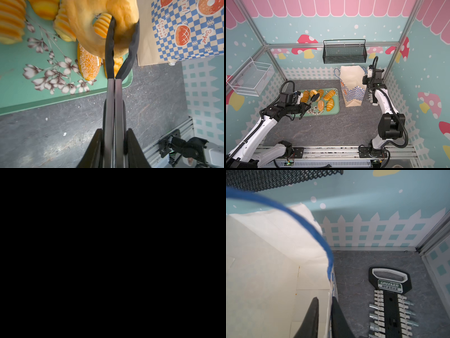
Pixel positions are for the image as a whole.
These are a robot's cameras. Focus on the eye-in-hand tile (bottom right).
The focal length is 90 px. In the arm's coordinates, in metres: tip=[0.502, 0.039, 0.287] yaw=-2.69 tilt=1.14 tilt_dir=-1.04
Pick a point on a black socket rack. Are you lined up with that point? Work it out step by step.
Black socket rack: pixel (390, 301)
Going straight down, the gripper lands at: (338, 321)
Gap right in the picture ≈ 0.169 m
Gap up in the picture ≈ 0.045 m
Picture right, in the arm's axes = (cos(yaw), sin(yaw)) = (cos(-2.69), sin(-2.69)) = (-0.900, -0.436)
Picture up, in the arm's axes = (-sin(yaw), cos(yaw)) = (0.436, -0.900)
Move = gap right × picture right + gap up × picture up = 0.169 × (-0.900, -0.436) + 0.045 × (0.436, -0.900) = (-0.132, -0.114) m
Target = tip + move = (0.502, 0.039) + (-0.132, -0.114) = (0.370, -0.075) m
Distance to move = √((-0.132)² + (-0.114)²) = 0.174 m
Lined up (within 0.02 m)? 0.174 ≥ 0.02, so no
